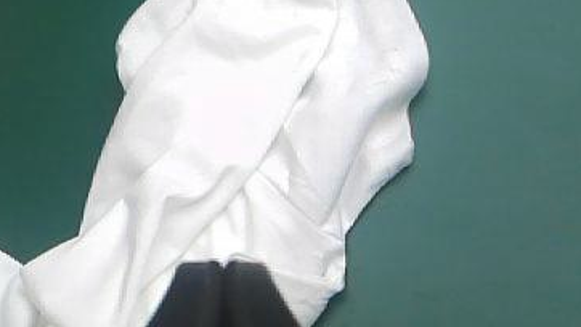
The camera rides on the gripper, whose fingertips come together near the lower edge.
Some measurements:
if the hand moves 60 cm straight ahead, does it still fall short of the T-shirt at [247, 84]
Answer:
No
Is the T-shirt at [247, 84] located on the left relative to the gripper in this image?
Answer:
No
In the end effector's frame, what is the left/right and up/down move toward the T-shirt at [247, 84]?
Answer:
Right: 1.6 cm, down: 6.5 cm
